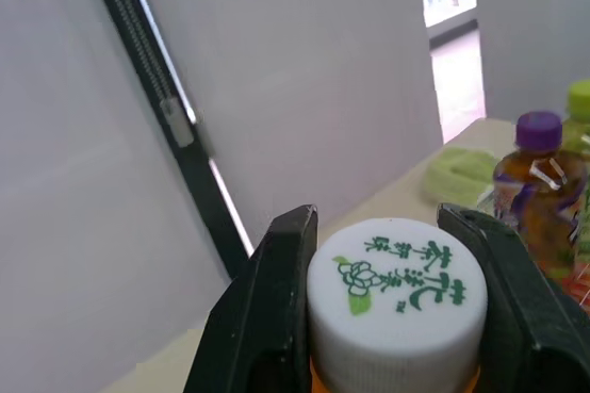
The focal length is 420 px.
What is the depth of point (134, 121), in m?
0.649
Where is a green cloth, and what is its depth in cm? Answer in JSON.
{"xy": [458, 175], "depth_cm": 75.2}
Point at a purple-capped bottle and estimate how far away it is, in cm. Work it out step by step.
Position in the image: (540, 180)
Opposite edges: (495, 189), (580, 200)
Size in the image = √((580 - 495)² + (200 - 189)²) = 86 px
True size ≈ 5.6 cm
Distance = focal length · true size / size in the image = 420 · 5.6 / 86 = 27.3 cm
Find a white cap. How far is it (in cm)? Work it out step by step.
Position in the image: (398, 293)
Opposite edges: (310, 317), (484, 317)
Size in the image = 484 - 310 = 174 px
True size ≈ 2.8 cm
Distance = focal length · true size / size in the image = 420 · 2.8 / 174 = 6.8 cm
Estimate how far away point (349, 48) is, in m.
0.909
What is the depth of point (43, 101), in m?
0.565
